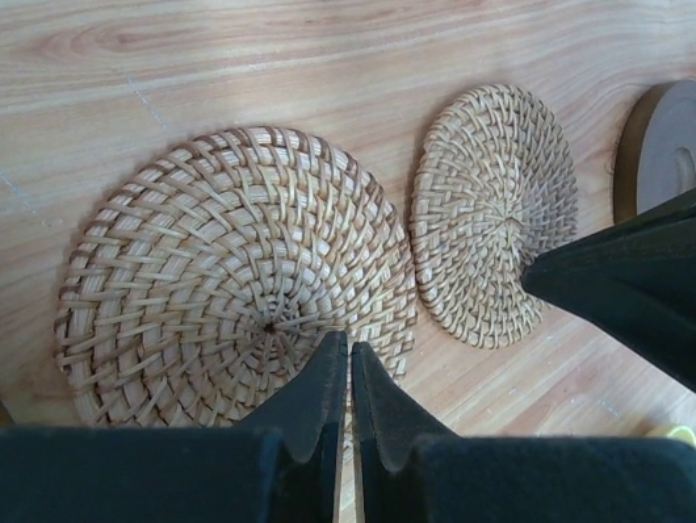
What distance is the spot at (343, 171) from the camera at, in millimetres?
about 152 mm
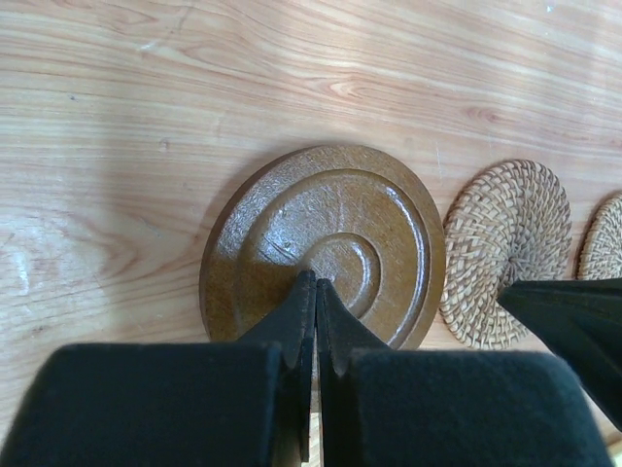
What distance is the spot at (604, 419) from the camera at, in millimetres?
about 302 mm
